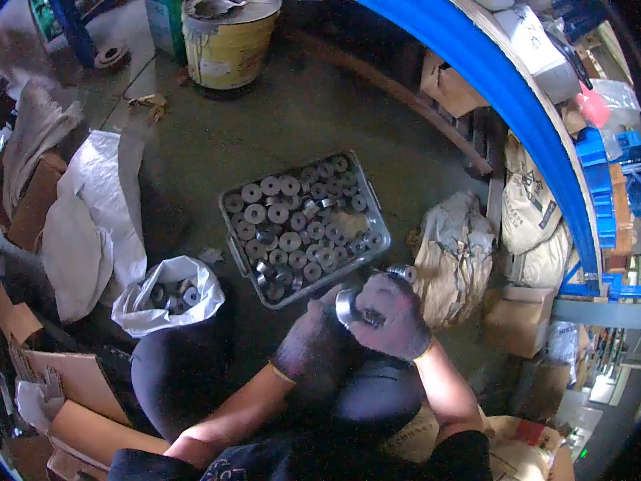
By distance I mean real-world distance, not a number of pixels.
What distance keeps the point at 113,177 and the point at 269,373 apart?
652mm

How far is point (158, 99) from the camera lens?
568 mm

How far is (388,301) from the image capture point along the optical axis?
0.959ft

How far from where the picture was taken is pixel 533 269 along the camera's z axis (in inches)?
38.47

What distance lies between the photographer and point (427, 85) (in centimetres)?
66.7

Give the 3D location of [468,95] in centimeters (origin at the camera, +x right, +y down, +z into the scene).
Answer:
(51.8, -49.0, 62.4)

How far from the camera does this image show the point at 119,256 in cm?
46.0

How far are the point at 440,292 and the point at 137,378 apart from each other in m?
0.859

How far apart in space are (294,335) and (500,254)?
4.072 feet

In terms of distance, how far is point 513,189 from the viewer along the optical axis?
860 millimetres

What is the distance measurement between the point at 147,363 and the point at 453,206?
3.296ft

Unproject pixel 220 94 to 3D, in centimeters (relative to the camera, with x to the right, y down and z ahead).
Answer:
(-29.7, -44.3, 61.0)

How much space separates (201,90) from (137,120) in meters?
0.231

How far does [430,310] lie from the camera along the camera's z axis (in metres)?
0.781

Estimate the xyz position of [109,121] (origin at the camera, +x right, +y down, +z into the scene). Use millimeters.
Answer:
(-680, -390, 508)

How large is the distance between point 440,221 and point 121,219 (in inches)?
38.88

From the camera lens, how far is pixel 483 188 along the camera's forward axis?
3.143 feet

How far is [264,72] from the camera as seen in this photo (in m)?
0.634
